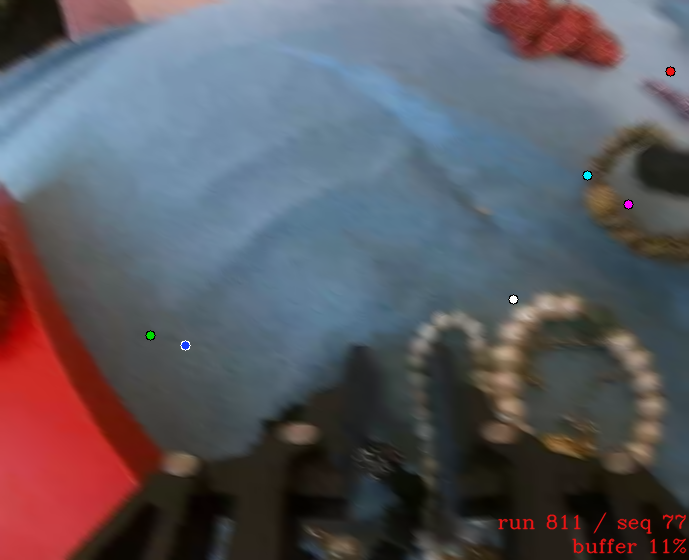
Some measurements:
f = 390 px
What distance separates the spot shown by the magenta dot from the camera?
Its depth is about 0.148 m.

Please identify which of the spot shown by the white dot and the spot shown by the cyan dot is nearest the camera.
The spot shown by the white dot, by the look of it.

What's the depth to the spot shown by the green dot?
Depth: 0.141 m.

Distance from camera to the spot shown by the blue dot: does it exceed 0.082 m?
Yes.

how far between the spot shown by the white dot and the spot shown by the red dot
Roughly 0.287 m in a straight line.

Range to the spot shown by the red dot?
It's roughly 0.209 m from the lens.

